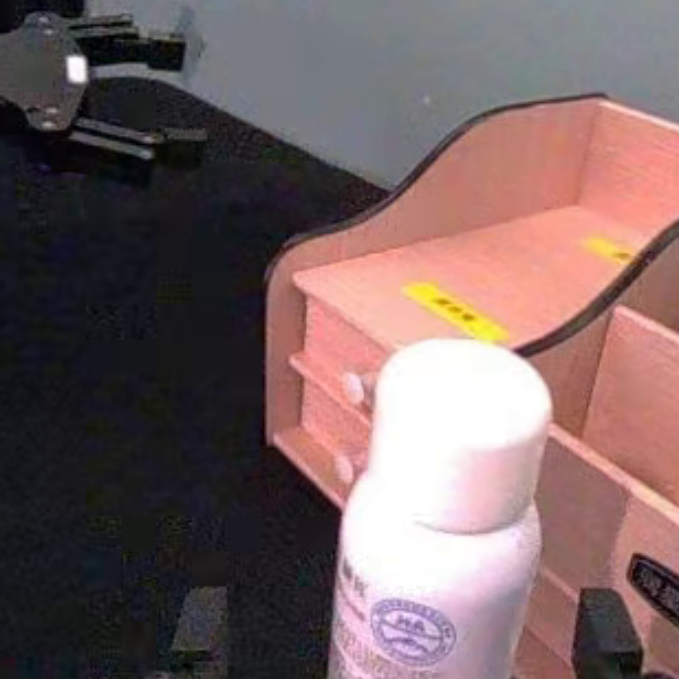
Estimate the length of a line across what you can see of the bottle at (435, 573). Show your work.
Physical size ≈ 4.1 cm
Endpoints: (338, 564), (531, 582)
Apparent size = √((531 − 338)² + (582 − 564)²) = 194 px
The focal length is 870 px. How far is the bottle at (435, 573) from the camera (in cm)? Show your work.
Depth = focal length × physical size ÷ apparent size = 870 × 4.1 ÷ 194 = 18.4 cm
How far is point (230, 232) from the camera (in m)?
0.587
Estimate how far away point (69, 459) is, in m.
0.370
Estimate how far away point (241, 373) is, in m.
0.436
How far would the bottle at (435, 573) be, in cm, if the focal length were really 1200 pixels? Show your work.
Depth = focal length × physical size ÷ apparent size = 1200 × 4.1 ÷ 194 = 25.4 cm
